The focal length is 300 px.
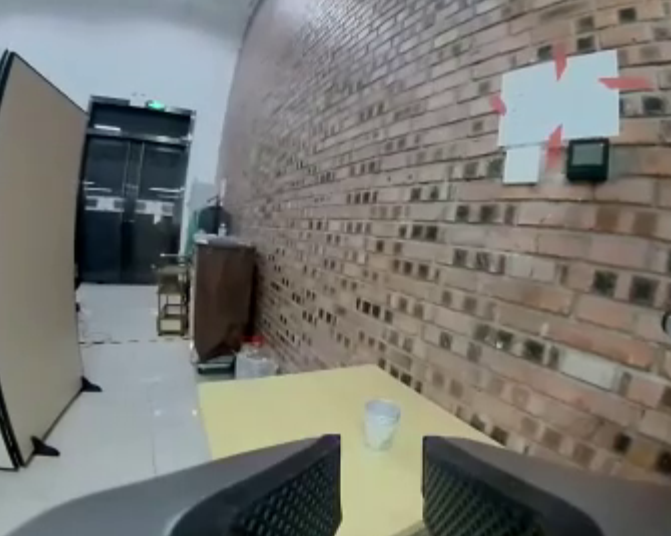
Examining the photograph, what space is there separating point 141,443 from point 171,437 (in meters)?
0.172

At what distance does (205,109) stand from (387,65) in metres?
5.086

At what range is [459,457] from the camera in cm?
7.5

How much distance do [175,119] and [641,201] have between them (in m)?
6.107

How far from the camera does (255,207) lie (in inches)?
105.36

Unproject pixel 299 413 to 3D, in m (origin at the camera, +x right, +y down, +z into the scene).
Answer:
(-0.097, 0.364, 0.711)

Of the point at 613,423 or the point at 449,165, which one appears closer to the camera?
the point at 613,423

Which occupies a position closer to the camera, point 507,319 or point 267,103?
point 507,319

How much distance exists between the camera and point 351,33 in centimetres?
141.3

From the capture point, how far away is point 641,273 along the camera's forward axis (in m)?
0.388

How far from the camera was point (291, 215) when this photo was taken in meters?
1.891

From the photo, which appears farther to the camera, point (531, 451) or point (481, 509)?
point (531, 451)

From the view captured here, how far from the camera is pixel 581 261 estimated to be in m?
0.495

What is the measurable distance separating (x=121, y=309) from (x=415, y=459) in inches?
171.42

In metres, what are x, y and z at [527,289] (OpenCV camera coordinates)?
(0.433, 0.043, 0.599)

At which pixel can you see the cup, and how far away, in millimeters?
(379, 425), 553 millimeters

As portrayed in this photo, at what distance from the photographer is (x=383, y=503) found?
43.1 cm

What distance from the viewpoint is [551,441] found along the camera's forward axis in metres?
0.498
